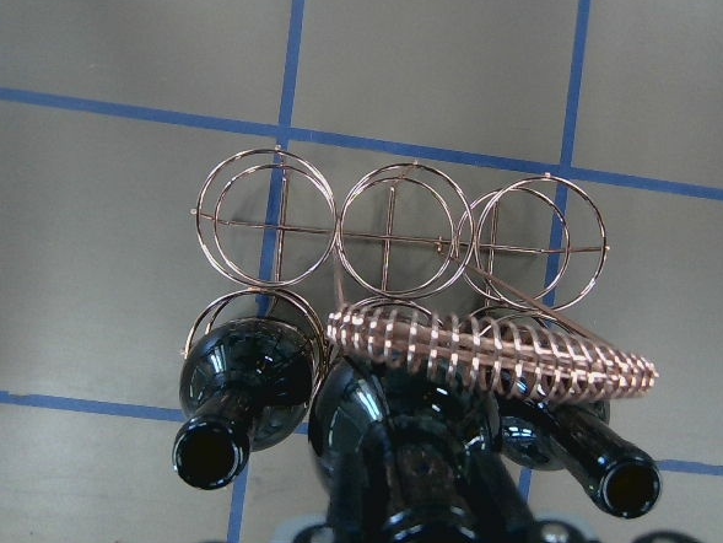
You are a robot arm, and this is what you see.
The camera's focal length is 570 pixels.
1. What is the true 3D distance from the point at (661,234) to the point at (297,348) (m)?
about 0.343 metres
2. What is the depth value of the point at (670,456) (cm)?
about 48.4 centimetres
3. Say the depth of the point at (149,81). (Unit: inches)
about 18.0 inches
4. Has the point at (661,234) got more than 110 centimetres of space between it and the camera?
no
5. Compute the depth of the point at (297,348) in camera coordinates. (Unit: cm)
about 31.4 centimetres
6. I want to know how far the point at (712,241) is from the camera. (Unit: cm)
about 47.9 centimetres
